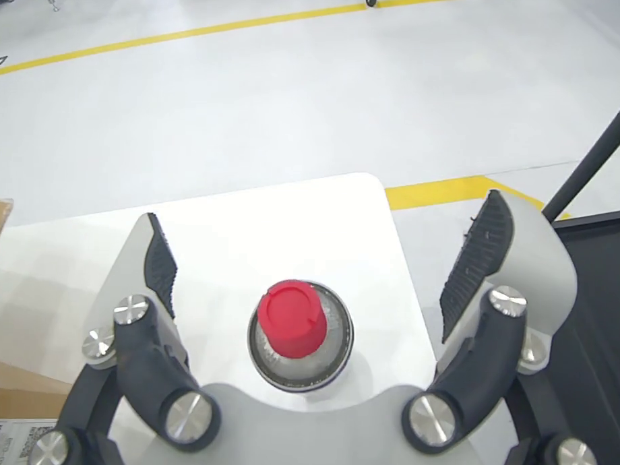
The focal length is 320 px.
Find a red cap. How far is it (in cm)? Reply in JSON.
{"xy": [292, 320], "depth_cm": 14.7}
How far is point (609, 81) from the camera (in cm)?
141.0
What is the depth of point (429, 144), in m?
1.289
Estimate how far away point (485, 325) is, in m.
0.069
